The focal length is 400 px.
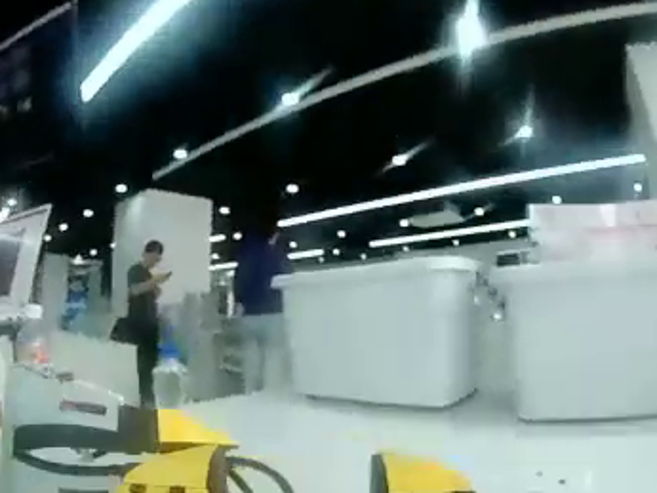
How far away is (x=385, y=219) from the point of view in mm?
5077

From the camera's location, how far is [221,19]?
260.0 centimetres

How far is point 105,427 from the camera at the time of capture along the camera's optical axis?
171mm

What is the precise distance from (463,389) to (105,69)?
9.527ft

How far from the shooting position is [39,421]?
15.1 cm

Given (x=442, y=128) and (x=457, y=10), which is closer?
(x=457, y=10)

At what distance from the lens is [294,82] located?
336.0 cm

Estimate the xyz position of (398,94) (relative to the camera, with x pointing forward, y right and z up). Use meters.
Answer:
(3.578, 0.674, 1.440)

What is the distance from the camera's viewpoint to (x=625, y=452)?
1.086 feet

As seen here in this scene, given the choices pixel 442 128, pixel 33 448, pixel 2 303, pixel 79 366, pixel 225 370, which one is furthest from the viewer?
pixel 442 128

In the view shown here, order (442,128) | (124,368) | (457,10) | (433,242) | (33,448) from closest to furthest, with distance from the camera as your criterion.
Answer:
(33,448) < (124,368) < (457,10) < (442,128) < (433,242)

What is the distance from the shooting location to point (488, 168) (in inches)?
176.66

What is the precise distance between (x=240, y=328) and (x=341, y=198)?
2.35m

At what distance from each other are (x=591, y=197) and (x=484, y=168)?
1440 millimetres

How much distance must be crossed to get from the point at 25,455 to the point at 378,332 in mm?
646

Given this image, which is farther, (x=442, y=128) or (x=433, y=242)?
(x=433, y=242)

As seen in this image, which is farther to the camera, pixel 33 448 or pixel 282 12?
pixel 282 12

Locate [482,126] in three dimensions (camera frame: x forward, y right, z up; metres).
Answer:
(3.875, 1.620, 1.259)

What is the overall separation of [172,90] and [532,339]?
145.07 inches

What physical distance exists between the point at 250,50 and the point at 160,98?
1.10 metres

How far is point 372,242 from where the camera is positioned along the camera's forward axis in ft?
16.86

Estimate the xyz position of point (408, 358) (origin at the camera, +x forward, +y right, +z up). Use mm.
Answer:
(699, 146, -202)

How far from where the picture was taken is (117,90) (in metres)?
3.22
